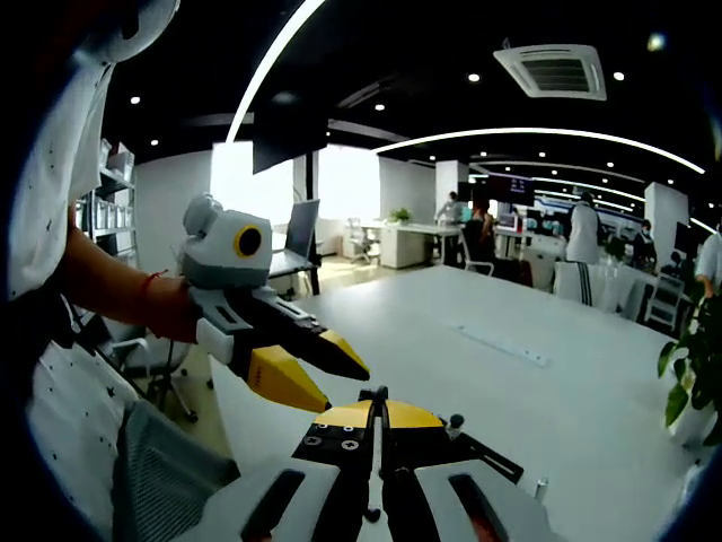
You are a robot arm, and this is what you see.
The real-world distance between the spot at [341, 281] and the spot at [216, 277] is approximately 349.9cm.
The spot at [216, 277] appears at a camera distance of 15.9cm.
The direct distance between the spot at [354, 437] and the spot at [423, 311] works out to 68.8cm.
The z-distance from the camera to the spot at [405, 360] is 49.6cm.
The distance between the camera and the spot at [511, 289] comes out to 93.5cm.
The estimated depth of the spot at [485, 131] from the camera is 329.5cm.
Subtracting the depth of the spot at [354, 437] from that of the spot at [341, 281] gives 356.7cm.
